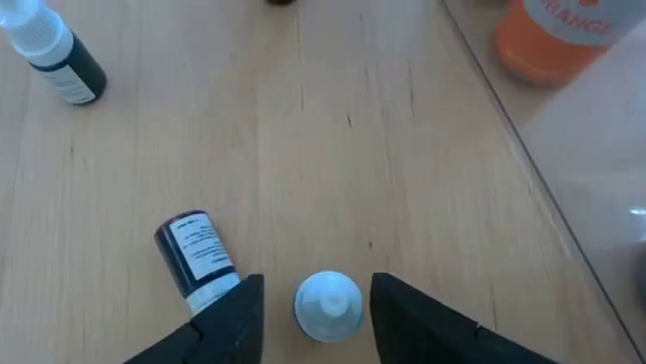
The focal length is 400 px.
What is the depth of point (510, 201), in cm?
13.5
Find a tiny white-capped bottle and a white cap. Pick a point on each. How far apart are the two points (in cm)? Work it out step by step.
Tiny white-capped bottle: pixel (50, 46), depth ≈ 12.8 cm
White cap: pixel (329, 298), depth ≈ 9.0 cm
Offset in the image plane ≈ 11.4 cm
Depth offset = 12.8 − 9.0 = 3.8 cm
Straight-line distance = √(offset in the image plane² + depth offset²) = √(11.4² + 3.8²) = 12.0 cm
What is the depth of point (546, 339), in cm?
12.3
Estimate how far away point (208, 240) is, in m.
0.122
